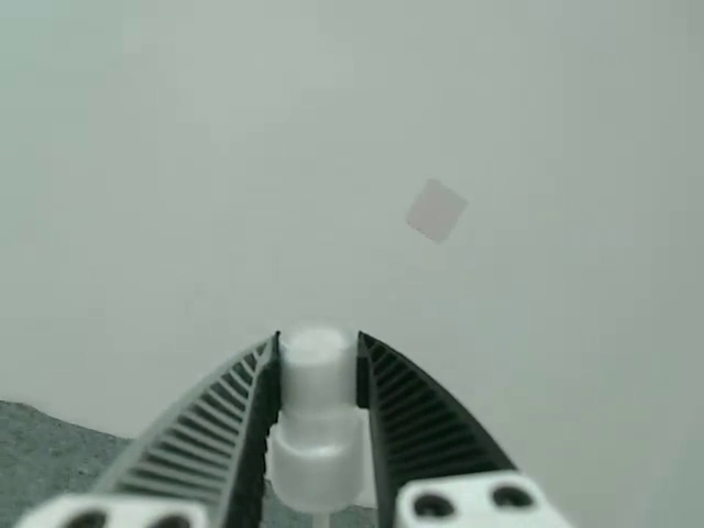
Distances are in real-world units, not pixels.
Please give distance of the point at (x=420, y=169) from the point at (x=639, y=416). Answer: approx 433 mm
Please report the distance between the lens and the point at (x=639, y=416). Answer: Estimated at 636 mm.
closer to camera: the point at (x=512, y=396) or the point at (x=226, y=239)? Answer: Closer: the point at (x=226, y=239)
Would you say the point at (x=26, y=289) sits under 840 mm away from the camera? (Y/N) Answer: Y
